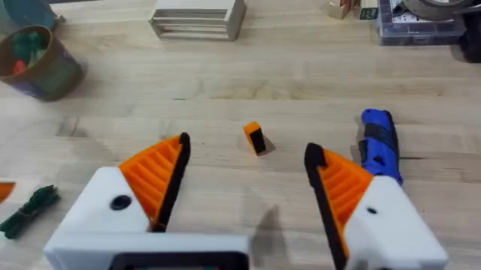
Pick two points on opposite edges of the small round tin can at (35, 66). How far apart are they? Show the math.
Real size ≈ 12.6 cm
Opposite edges: (12, 86), (62, 43)
Size in the image = √((62 - 12)² + (86 - 43)²) = 66 px
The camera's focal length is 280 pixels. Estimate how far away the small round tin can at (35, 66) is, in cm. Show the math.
Distance from the camera = focal length × real size / size in the image = 280 × 12.6 / 66 = 53.5 cm
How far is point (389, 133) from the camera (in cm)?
40.0
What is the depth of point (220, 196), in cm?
43.8
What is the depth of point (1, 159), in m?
0.55
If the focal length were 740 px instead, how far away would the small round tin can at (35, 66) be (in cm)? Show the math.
Distance from the camera = focal length × real size / size in the image = 740 × 12.6 / 66 = 141.3 cm
